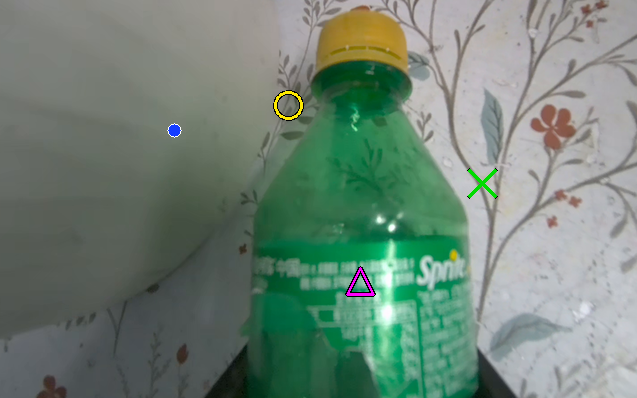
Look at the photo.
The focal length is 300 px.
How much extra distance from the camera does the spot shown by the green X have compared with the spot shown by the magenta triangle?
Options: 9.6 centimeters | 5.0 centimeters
5.0 centimeters
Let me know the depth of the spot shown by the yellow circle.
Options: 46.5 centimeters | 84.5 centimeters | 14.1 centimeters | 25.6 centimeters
14.1 centimeters
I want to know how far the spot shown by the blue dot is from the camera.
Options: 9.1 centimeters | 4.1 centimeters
9.1 centimeters
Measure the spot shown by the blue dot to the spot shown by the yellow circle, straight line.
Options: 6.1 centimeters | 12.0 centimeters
6.1 centimeters
